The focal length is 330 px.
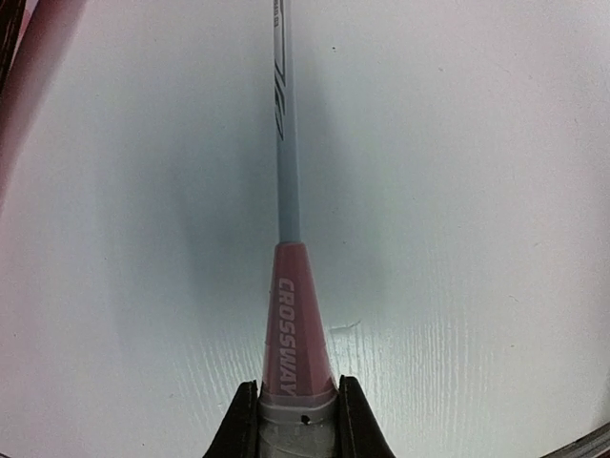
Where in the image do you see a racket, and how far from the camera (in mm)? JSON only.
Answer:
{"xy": [284, 190], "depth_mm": 180}

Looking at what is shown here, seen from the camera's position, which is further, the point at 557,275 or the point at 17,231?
the point at 17,231

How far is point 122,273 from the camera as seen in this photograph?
0.613 ft

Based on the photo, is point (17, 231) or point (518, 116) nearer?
point (518, 116)

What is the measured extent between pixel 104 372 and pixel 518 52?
1.206 feet

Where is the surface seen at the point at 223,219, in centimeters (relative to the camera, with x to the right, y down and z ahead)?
(-4.2, -0.5, 18.2)

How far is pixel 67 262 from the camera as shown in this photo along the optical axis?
190 mm

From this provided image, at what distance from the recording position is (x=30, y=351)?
0.19 meters

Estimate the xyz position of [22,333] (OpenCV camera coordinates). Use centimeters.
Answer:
(-22.8, 8.6, 19.5)

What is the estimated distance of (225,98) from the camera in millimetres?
182

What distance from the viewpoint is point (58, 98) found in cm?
19.1

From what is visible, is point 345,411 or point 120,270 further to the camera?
point 120,270

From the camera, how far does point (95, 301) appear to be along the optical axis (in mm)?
189

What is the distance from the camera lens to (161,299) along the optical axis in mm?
185

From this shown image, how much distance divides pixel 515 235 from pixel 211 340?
0.641 ft

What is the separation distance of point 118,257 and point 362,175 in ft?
0.52

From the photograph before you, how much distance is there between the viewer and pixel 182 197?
0.18m

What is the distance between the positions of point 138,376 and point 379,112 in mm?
226
